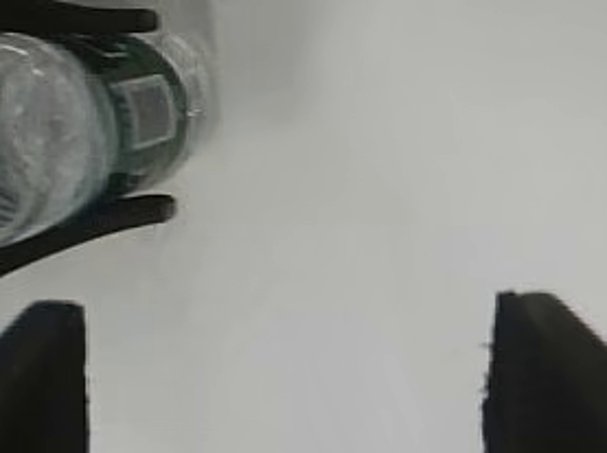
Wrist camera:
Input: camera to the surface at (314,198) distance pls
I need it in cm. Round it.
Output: 37 centimetres
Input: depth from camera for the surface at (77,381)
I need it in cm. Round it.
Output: 12 centimetres
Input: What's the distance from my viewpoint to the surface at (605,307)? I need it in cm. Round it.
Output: 35 centimetres
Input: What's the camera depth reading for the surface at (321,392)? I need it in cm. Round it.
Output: 39 centimetres
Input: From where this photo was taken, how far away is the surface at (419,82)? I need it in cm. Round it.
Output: 35 centimetres
